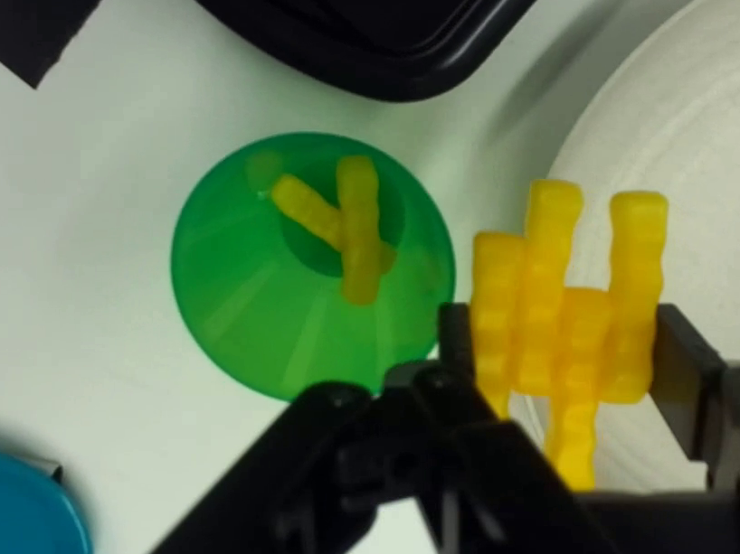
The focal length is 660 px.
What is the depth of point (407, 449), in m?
0.118
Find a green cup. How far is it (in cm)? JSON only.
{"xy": [280, 332], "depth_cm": 21.0}
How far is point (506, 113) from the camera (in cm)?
24.9
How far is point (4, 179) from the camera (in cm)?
25.4
